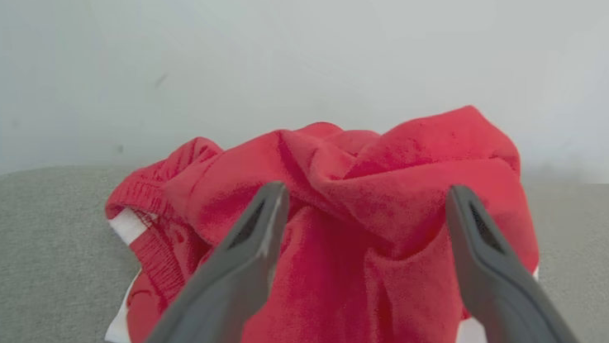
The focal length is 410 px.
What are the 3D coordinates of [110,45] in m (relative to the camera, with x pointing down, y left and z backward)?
(-0.113, 0.171, -0.386)

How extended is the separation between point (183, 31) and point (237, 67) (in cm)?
5.8

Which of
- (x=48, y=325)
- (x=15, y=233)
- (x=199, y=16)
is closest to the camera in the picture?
(x=48, y=325)

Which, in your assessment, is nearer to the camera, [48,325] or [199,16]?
[48,325]

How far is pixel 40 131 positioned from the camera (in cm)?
42.9

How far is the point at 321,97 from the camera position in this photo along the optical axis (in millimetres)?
463

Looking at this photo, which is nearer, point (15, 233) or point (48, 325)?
point (48, 325)

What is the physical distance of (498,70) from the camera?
47.9 cm

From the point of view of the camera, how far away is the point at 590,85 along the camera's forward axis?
52.7 cm

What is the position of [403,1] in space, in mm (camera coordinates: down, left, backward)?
(-177, -101, -403)

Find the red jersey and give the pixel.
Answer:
(357, 268)

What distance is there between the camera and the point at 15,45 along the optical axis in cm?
37.2

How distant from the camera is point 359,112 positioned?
0.48m

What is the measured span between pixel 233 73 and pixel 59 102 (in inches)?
6.34

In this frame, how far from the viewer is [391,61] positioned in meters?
0.45

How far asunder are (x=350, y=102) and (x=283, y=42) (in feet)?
0.35

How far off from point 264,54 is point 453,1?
208 mm

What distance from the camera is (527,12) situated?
0.43m
